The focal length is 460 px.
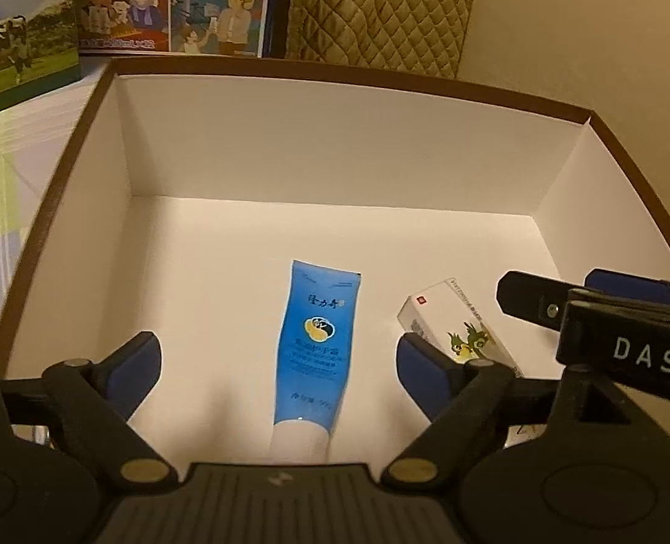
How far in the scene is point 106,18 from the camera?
0.382m

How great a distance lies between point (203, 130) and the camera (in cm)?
27.4

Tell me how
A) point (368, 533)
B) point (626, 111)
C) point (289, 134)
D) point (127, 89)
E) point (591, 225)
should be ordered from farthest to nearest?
point (626, 111), point (591, 225), point (289, 134), point (127, 89), point (368, 533)

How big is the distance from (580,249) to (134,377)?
326 mm

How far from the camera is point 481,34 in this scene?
740 mm

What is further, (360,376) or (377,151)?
(377,151)

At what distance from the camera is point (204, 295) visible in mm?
279

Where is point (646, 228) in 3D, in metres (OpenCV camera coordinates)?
(0.209, -0.022, 0.253)

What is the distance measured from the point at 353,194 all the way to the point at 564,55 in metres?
0.558

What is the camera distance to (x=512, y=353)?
297mm

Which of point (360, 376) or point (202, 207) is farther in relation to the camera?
point (202, 207)

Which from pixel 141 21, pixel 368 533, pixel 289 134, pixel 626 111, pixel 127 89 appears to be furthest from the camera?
pixel 626 111

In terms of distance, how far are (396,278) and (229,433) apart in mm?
153

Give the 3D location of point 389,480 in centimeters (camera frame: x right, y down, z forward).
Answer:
(0.9, 3.1, 6.3)

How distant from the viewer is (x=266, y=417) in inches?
9.53

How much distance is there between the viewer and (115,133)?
0.812 feet

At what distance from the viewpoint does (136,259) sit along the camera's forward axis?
0.282 m

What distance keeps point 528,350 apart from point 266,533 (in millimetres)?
290

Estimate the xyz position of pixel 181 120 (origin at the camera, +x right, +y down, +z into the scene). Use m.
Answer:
(-0.096, -0.094, 0.265)

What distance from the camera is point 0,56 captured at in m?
0.299

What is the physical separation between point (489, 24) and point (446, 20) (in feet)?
0.299

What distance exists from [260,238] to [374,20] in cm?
47.3
